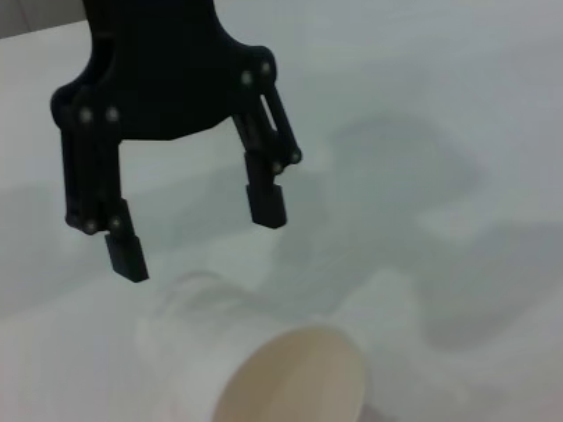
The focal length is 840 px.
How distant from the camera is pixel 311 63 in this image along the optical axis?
63.4cm

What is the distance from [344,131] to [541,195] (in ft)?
0.449

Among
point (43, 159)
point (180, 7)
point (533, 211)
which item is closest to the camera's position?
point (180, 7)

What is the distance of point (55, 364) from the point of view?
414 millimetres

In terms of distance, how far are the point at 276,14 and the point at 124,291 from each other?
0.341m

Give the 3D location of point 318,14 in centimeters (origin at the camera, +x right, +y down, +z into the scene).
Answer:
(3.0, -16.2, 70.0)

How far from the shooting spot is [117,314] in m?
0.438

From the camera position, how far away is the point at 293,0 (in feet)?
2.393

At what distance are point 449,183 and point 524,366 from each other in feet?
0.476

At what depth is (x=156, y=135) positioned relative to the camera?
299 mm

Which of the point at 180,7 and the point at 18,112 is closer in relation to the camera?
the point at 180,7

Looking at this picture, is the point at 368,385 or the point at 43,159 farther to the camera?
the point at 43,159

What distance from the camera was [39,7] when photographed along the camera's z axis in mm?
1609

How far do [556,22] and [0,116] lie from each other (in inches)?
16.47

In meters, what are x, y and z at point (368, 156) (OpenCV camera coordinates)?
(0.055, -0.034, 0.528)

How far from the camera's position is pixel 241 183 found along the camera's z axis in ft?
1.701

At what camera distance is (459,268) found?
17.25 inches
